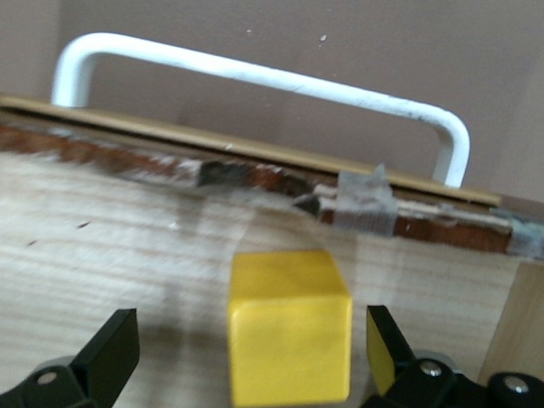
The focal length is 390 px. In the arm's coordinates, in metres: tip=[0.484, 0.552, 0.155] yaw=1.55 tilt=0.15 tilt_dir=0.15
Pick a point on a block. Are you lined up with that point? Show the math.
Block: at (289, 339)
Spot straight below the gripper: (253, 314)
Error right in the image ~ 0.014 m
Error up in the image ~ 0.002 m
Image right, in the arm's axes = (cos(yaw), sin(yaw)) = (cos(1.55), sin(1.55)) = (0.021, 1.000)
Image up, in the arm's axes = (-sin(yaw), cos(yaw)) = (-1.000, 0.021)
Move = error right * image right + error up * image up = 0.014 * (0.021, 1.000) + 0.002 * (-1.000, 0.021) = (-0.002, 0.014) m
Goal = tip + move = (0.484, 0.552) + (-0.002, 0.014) = (0.482, 0.566) m
Length of the move = sqrt((-0.002)**2 + 0.014**2) = 0.014 m
Lined up (within 0.02 m)? 0.014 < 0.02, so yes
